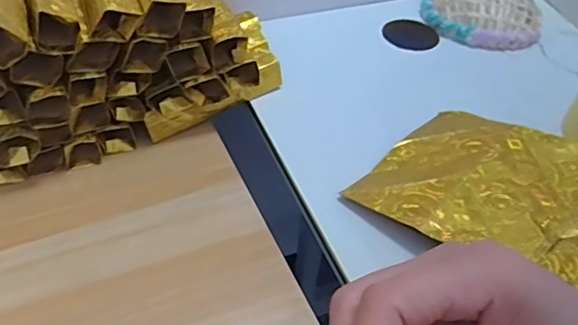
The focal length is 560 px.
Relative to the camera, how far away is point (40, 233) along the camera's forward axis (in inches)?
15.72

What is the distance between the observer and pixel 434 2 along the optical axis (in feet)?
2.06

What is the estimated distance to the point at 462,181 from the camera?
42.3 centimetres

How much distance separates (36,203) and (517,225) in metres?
0.35

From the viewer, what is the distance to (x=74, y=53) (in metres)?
0.39

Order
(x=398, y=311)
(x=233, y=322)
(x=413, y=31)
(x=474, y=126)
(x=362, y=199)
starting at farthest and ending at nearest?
(x=413, y=31) → (x=474, y=126) → (x=362, y=199) → (x=233, y=322) → (x=398, y=311)

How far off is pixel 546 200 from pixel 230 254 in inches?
9.04

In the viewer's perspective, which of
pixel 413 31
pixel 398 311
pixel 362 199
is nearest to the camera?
pixel 398 311

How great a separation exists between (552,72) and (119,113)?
429mm

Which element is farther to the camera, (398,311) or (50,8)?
(50,8)

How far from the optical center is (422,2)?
641 millimetres

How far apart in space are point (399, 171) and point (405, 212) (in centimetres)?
5.2

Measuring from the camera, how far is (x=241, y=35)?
17.64 inches

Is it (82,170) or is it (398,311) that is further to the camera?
(82,170)

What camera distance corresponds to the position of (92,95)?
42.0 centimetres

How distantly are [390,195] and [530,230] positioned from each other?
0.10 meters

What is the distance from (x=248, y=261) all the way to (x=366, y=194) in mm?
104

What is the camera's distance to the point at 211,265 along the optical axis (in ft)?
1.29

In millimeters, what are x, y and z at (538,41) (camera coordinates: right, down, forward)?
(256, -123, 599)

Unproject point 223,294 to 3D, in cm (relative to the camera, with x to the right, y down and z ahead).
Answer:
(-4.6, 9.2, 37.9)

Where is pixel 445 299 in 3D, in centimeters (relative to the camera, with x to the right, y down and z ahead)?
(4.9, 4.4, 17.8)

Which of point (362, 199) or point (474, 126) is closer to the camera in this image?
point (362, 199)

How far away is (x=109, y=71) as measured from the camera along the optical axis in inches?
16.17
